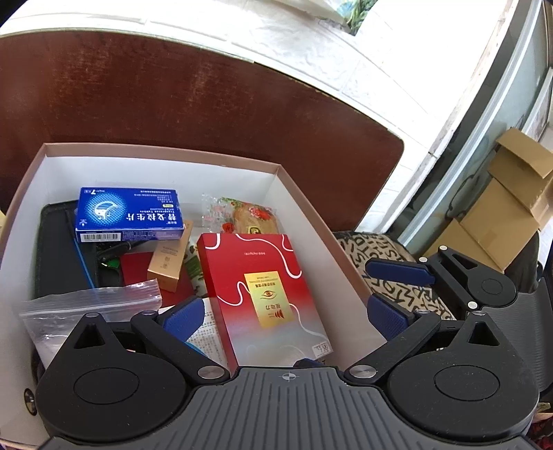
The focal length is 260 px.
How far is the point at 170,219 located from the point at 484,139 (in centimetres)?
106.0

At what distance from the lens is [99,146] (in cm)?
20.2

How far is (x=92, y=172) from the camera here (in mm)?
209

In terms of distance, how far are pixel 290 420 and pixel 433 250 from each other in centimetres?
127.3

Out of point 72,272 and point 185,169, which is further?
point 185,169

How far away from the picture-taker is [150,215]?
22.5 centimetres

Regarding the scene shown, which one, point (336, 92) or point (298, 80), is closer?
point (298, 80)

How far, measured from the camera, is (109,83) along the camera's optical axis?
17.5 centimetres

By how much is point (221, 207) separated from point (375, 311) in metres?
0.219

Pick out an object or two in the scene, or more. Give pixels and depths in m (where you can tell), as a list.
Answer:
- blue medicine carton [130, 215]: 0.212 m
- white storage box [214, 180]: 0.298 m
- gold label [266, 298]: 0.227 m
- wrapped pastry [251, 218]: 0.300 m
- clear zip bag [93, 305]
- small gold carton [169, 260]: 0.227 m

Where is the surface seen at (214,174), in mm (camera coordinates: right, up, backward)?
(-86, 72, -295)

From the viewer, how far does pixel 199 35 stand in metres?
0.208

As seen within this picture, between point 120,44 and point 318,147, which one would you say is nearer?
point 120,44

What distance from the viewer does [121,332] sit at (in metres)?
0.077

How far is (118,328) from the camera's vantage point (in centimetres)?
7.8

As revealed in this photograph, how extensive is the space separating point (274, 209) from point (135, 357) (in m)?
0.287

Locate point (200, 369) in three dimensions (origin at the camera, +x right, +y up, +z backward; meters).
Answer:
(-0.024, -0.037, -0.062)

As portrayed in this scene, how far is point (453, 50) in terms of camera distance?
0.379 m
